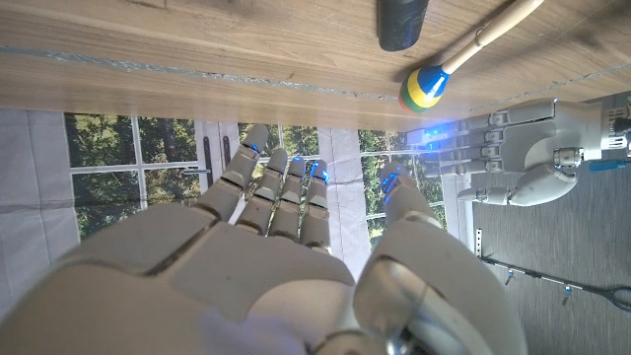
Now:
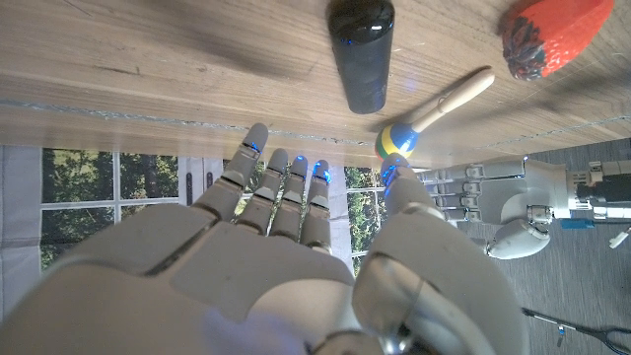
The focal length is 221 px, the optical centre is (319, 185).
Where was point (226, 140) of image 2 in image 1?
[242, 98]
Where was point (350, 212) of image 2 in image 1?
[364, 175]
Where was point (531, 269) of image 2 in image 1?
[542, 233]
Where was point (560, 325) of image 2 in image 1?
[567, 286]
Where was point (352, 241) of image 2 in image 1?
[367, 204]
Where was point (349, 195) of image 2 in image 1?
[363, 159]
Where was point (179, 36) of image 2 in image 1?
out of view
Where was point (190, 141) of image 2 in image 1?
[206, 100]
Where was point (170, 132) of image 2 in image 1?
[189, 88]
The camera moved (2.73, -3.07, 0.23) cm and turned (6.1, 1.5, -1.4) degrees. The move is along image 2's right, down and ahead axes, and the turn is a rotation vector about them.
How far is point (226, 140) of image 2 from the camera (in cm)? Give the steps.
In image 1: (242, 98)
Lens distortion: small, but non-square pixels can throw off triangulation
Depth ≈ 40.5 cm
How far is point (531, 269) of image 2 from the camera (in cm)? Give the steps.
In image 1: (542, 233)
Lens distortion: small, but non-square pixels can throw off triangulation
Depth ≈ 154.4 cm
